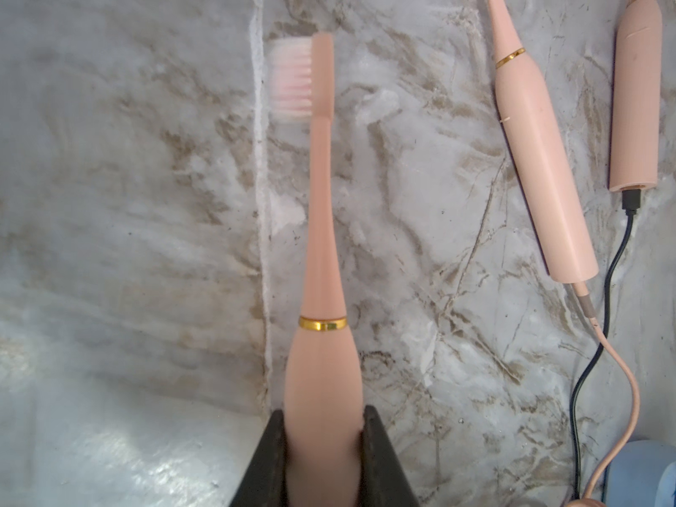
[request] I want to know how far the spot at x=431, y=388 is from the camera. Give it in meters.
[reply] 0.16
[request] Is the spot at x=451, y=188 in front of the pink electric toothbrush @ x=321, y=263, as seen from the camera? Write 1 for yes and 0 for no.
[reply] 0
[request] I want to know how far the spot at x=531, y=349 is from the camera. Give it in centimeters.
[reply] 20
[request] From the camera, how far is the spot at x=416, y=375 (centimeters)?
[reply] 16
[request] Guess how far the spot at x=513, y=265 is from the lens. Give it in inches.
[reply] 8
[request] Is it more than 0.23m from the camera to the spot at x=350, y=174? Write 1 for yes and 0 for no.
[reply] 0
